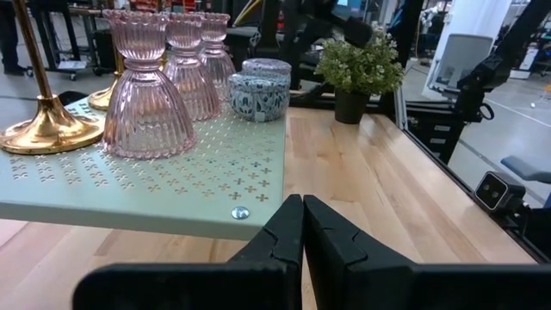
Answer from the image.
1. how far away is the spot at pixel (432,176) from the camera in this shot
[metres]
Around 0.479 m
2. What's the z-distance of the spot at pixel (515,204) from the camera? [metres]
Around 0.372 m
3. depth from camera for the spot at pixel (213,189)
[metres]
Around 0.169 m
